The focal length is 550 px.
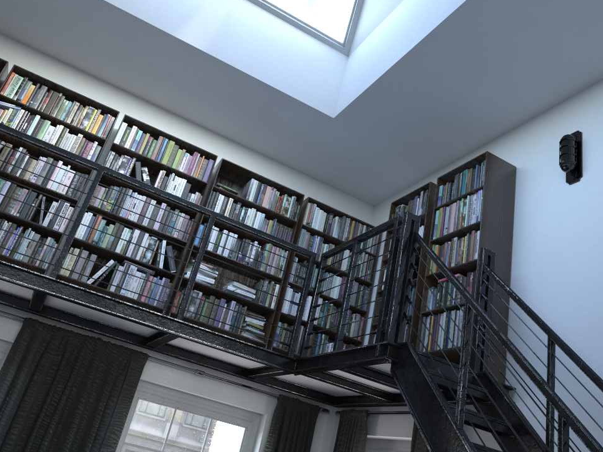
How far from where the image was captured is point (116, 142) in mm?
4565

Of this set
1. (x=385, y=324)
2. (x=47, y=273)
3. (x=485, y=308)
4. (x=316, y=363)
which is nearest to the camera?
(x=385, y=324)

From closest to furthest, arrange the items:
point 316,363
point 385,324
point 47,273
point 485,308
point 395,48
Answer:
point 385,324 → point 485,308 → point 316,363 → point 395,48 → point 47,273

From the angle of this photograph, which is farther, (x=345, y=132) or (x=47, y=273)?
(x=345, y=132)

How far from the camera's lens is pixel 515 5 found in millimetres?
3272

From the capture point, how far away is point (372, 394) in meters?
4.21

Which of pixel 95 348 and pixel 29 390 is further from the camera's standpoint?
pixel 95 348

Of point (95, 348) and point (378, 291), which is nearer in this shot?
point (95, 348)

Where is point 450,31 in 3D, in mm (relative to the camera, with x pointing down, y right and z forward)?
(-1273, 977, 3563)

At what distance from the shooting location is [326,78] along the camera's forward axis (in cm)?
478

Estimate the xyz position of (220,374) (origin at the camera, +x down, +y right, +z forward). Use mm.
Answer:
(1240, -679, 4694)

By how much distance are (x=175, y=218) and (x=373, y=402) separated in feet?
7.25

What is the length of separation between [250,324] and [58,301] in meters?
1.50

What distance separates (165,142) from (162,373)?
192cm

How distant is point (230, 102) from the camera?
4821 mm

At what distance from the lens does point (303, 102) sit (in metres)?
4.59

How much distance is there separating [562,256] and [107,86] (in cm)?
397

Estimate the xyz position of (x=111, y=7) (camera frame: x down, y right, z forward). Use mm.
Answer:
(-1625, -1409, 4064)

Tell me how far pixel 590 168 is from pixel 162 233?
316 cm

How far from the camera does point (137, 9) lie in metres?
4.12

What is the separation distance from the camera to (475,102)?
162 inches

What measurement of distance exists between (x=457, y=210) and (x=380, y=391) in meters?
1.49

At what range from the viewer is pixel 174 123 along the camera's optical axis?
5.16 m
